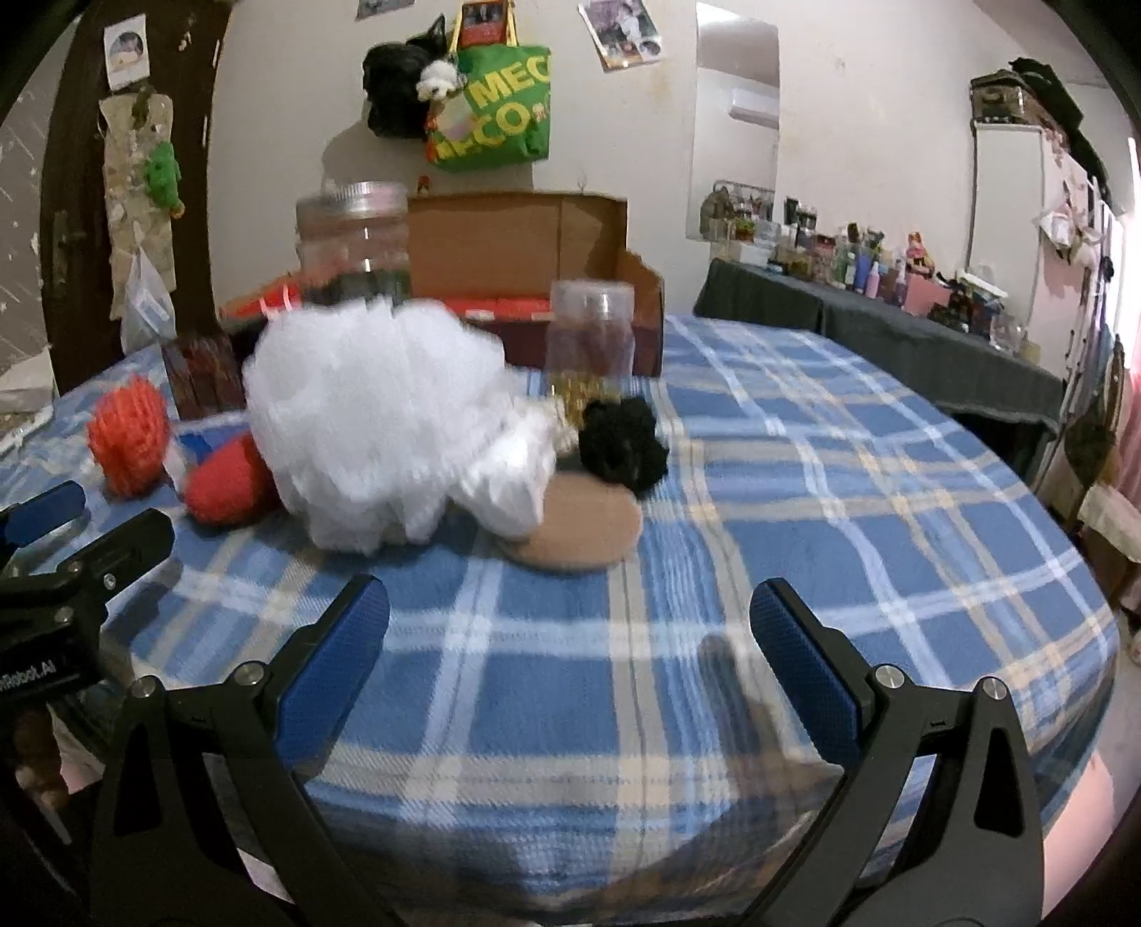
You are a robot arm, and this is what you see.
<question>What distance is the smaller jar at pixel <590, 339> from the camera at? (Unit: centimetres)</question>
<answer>Around 19.7 cm.</answer>
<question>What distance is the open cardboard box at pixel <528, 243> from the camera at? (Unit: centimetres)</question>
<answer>Around 49.1 cm.</answer>
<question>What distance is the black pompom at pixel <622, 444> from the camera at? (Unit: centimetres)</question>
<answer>Around 17.2 cm.</answer>
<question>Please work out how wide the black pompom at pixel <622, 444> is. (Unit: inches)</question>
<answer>Around 1.4 in.</answer>
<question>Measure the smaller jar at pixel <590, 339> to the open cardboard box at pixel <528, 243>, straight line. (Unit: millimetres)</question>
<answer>Around 362 mm.</answer>
